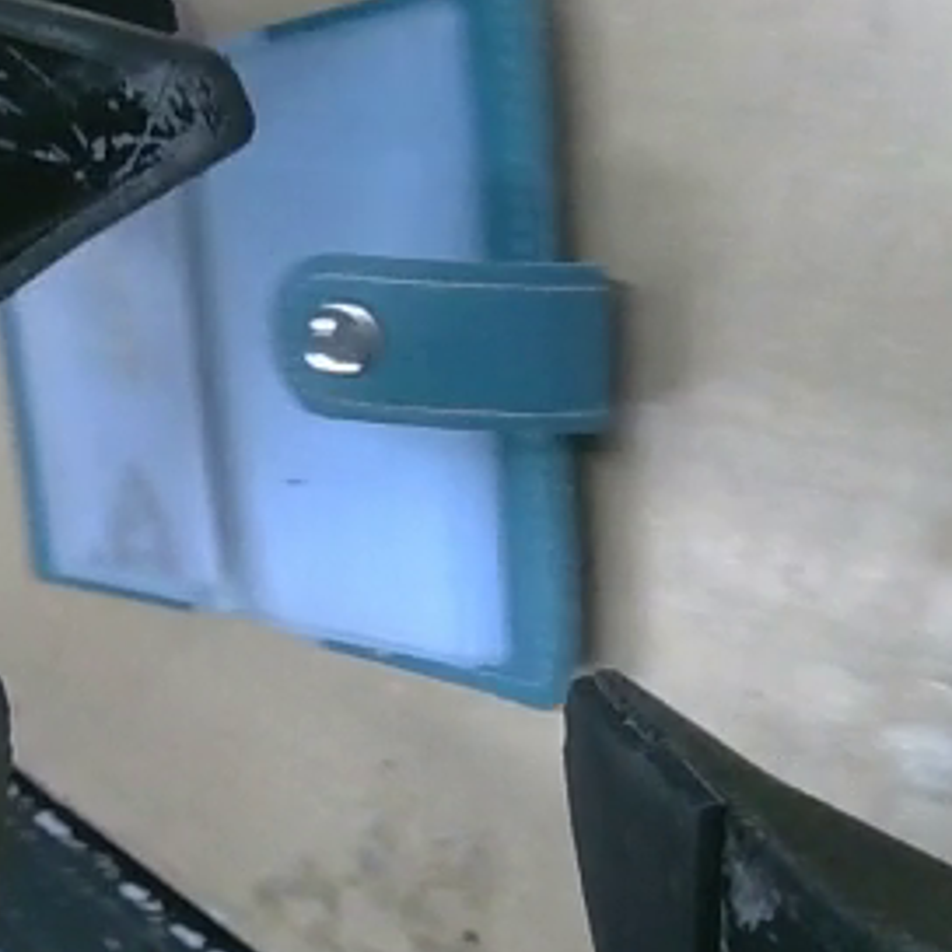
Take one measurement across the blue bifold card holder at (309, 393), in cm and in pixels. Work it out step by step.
True span ≈ 10.0 cm
Opposite edges: (308, 19), (308, 635)
Span in the image = 635 - 19 = 616 px
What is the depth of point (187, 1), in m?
0.241
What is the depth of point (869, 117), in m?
0.156
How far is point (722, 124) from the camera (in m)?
0.170
